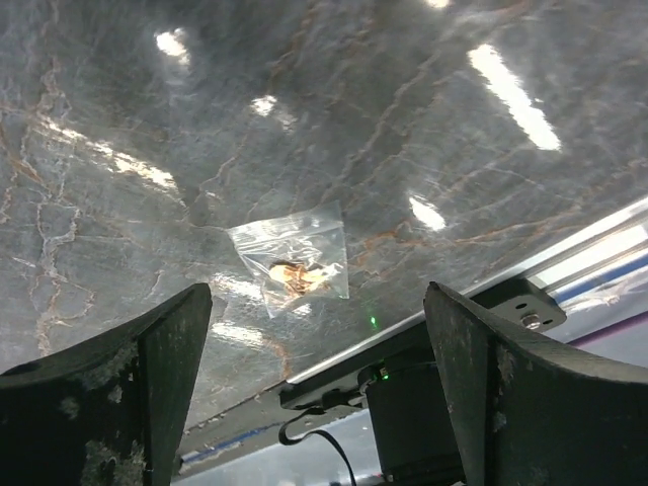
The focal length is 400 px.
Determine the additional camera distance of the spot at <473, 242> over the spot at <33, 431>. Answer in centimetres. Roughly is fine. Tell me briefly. Looks like 12 cm.
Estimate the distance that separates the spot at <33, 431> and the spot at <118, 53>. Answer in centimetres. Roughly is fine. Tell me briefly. Estimated: 8 cm.
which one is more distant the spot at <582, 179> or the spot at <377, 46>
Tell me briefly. It's the spot at <582, 179>.
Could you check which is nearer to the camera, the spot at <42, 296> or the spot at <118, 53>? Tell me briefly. Closer: the spot at <118, 53>
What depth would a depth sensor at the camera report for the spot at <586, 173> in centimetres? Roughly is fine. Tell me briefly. 15 cm, roughly.
